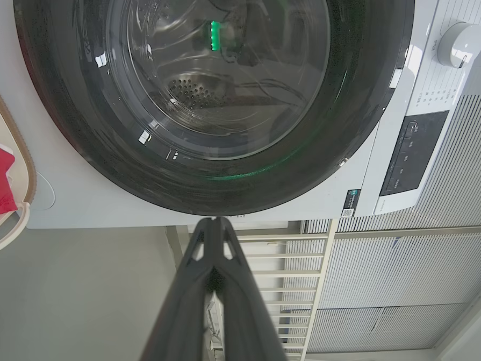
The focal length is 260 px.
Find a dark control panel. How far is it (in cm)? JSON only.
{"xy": [413, 152], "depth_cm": 42.0}
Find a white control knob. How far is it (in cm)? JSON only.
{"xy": [459, 43], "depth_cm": 31.8}
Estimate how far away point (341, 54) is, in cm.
31.8
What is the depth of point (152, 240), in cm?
133.1
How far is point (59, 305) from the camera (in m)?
0.623
